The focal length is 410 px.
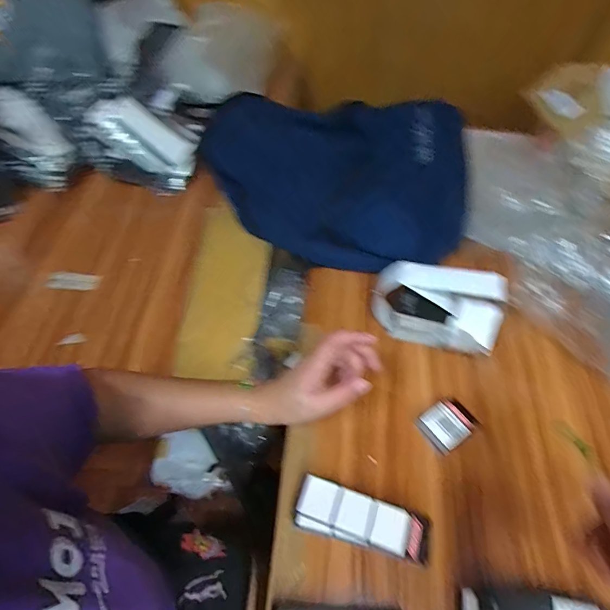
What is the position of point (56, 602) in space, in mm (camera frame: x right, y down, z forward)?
(-127, 152, 211)

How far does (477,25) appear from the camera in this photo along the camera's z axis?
103.8 centimetres

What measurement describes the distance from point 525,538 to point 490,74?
1180mm

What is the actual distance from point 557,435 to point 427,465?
0.526ft

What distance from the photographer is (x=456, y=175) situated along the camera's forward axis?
2.198 ft

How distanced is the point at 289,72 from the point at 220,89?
0.617 ft

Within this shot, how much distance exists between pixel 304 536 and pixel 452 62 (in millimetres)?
1189

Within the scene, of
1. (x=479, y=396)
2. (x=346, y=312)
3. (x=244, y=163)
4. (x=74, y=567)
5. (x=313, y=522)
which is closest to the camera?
(x=74, y=567)

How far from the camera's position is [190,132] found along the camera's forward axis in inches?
27.81

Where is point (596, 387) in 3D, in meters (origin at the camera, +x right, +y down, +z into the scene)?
(0.357, 0.101, 0.504)

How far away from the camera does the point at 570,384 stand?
1.672 ft

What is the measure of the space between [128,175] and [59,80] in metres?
0.183

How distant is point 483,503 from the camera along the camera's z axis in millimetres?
430

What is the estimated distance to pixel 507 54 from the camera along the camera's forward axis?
111.3 cm

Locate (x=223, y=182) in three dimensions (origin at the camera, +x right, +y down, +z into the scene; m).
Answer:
(-0.137, -0.207, 0.693)

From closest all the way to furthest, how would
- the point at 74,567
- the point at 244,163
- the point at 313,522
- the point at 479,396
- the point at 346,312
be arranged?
the point at 74,567
the point at 313,522
the point at 479,396
the point at 346,312
the point at 244,163

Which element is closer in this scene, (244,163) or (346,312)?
(346,312)

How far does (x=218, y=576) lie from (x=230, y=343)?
0.836ft

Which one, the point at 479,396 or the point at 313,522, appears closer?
the point at 313,522

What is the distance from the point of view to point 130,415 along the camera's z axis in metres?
0.411

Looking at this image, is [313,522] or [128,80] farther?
[128,80]

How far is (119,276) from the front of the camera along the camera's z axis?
59.7 cm

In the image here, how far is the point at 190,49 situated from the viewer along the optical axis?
29.06 inches
